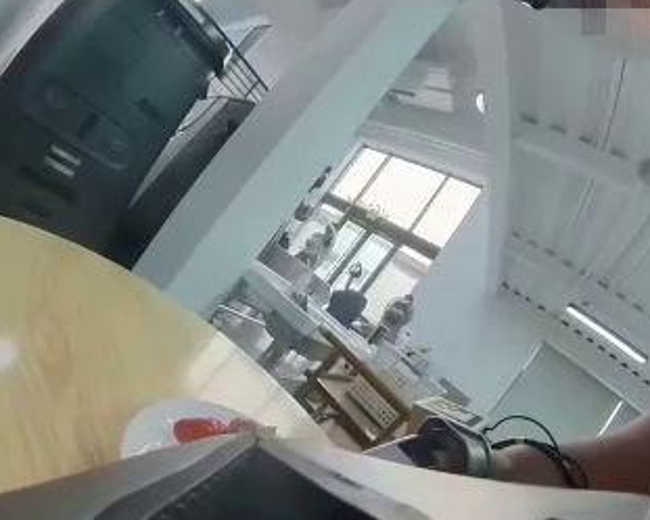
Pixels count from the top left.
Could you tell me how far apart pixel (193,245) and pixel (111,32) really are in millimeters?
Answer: approx. 646 mm
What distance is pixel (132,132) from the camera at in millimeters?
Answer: approx. 803 mm
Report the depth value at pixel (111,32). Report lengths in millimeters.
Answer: approx. 627 mm
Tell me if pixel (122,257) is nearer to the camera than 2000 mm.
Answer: yes
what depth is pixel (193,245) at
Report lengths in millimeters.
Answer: approx. 780 mm
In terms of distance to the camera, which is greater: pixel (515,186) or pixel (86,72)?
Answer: pixel (515,186)
